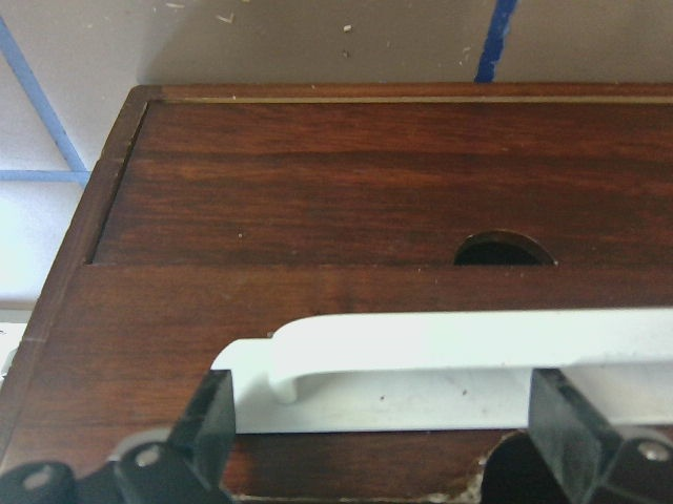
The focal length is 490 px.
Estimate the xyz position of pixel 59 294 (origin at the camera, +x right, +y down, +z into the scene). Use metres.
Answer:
(-0.106, 0.016, 0.182)

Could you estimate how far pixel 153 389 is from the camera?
0.16 metres

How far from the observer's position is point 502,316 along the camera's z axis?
5.52 inches

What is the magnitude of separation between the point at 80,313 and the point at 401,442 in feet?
0.40

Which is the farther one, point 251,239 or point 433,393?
point 251,239

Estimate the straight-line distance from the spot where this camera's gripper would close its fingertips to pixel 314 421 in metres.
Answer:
0.03

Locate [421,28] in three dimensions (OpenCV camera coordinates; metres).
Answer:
(0.036, -0.105, 0.231)

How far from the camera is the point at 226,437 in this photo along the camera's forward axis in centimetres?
13.5

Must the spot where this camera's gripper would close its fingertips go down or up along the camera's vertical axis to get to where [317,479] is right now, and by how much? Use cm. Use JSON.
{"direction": "down", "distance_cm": 2.6}

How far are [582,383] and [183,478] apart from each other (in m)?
0.11

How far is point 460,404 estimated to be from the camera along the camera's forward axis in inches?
5.71

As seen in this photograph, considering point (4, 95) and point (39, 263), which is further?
point (39, 263)

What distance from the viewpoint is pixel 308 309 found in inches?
6.84

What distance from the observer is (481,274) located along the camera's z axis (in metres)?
0.17

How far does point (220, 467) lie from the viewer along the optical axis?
129 mm

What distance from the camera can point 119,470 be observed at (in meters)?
0.09

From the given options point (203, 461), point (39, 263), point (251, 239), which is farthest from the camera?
point (39, 263)

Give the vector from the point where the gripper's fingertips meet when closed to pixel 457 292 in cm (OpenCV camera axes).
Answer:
(2.8, -2.4, 1.3)

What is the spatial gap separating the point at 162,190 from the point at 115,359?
0.08m

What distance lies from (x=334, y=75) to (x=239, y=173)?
7.8 cm

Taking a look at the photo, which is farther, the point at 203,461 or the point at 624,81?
the point at 624,81

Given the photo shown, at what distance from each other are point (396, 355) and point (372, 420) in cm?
2.5

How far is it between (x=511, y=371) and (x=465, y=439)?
2.4 centimetres

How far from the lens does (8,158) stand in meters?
0.30

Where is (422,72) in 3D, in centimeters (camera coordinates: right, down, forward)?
(4.0, -9.1, 25.0)

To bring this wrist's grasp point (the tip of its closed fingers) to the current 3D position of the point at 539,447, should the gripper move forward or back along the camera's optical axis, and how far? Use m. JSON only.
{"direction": "back", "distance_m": 0.026}

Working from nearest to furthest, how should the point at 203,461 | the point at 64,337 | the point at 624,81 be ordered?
the point at 203,461, the point at 64,337, the point at 624,81
